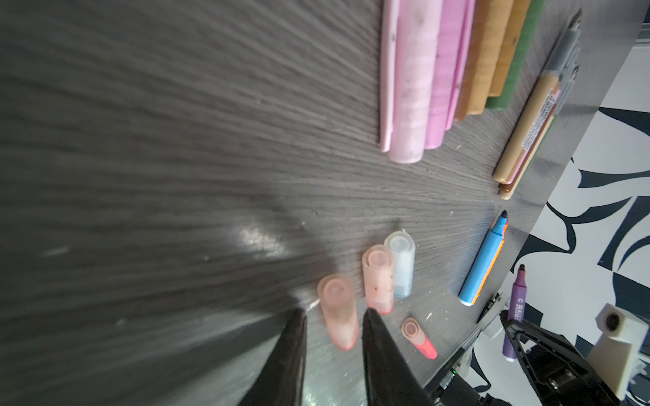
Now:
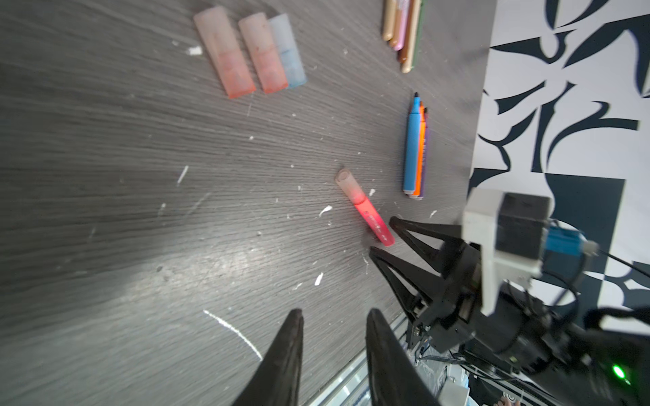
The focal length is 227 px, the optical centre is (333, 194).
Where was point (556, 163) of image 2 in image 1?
[632, 268]
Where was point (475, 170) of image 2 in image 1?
[530, 237]
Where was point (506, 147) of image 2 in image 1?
[575, 227]
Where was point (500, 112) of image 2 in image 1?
[581, 185]
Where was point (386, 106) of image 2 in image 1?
[471, 237]
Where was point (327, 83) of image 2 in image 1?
[424, 253]
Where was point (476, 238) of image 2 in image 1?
out of view
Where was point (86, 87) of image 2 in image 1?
[217, 392]
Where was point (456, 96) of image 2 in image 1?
[541, 183]
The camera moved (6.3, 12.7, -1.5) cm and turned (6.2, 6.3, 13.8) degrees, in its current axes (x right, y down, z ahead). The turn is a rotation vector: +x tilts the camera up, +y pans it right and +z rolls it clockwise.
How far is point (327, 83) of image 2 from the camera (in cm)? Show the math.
Same point in image 1: (424, 253)
Lens distortion: small, but non-square pixels can throw off triangulation
Depth ≈ 18.3 cm
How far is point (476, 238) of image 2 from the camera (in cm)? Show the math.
Same point in image 1: out of view, so can't triangulate
Depth ≈ 16.3 cm
